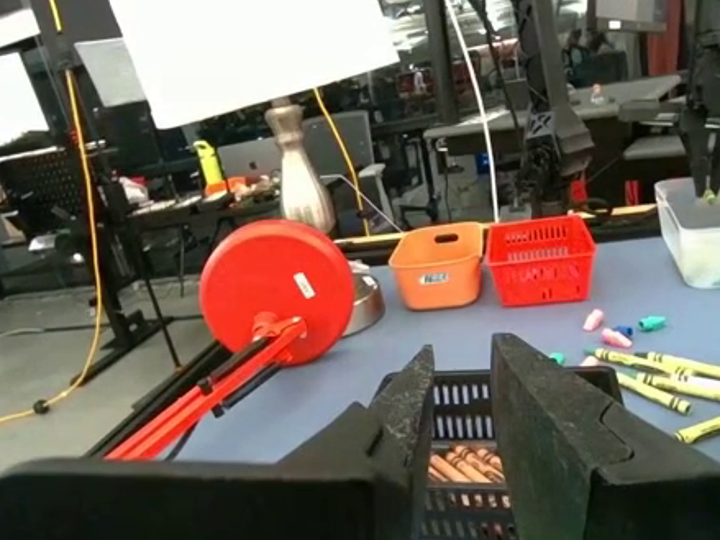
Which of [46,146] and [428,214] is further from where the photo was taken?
[428,214]

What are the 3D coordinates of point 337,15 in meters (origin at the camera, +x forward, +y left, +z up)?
(0.499, 0.020, 0.238)

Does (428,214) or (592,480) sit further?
(428,214)

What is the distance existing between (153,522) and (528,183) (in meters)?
0.71

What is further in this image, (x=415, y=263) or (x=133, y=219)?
(x=133, y=219)

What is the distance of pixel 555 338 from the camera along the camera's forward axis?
482 mm

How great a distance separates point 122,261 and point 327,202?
2.79 m

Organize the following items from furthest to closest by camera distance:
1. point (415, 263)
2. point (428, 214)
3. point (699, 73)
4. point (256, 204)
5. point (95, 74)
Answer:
point (428, 214) → point (95, 74) → point (256, 204) → point (415, 263) → point (699, 73)

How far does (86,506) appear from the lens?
38mm

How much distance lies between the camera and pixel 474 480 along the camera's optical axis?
0.32 meters

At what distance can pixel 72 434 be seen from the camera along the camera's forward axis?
2.17 metres

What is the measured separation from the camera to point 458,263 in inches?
22.39

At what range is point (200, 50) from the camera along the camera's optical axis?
1.616 ft

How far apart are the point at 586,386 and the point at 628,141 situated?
3.436 feet

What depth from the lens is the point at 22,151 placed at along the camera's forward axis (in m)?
2.16

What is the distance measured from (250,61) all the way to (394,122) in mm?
2826

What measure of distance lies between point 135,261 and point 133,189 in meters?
0.54

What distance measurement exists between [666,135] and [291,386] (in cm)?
86.6

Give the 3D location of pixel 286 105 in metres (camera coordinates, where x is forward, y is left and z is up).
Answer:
(0.548, 0.074, 0.167)

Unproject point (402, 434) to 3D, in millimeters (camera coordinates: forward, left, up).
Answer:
(66, -5, -20)

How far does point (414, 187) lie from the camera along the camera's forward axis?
357.8 centimetres

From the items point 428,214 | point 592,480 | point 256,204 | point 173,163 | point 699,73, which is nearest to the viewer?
point 592,480

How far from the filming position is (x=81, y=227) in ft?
7.37
